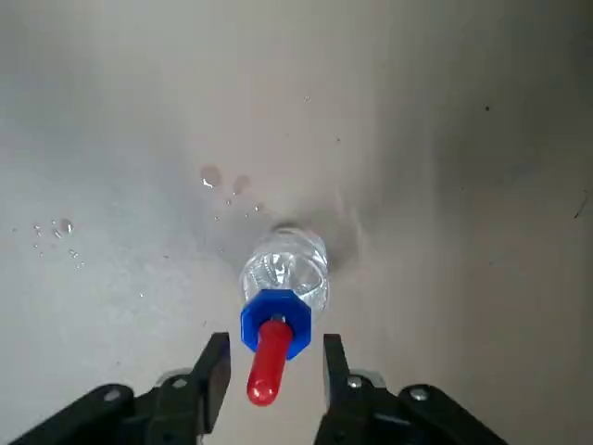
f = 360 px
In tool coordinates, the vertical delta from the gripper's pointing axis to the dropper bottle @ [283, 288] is 1.7 centimeters up.
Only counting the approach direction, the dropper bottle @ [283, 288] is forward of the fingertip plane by 3.5 centimeters.
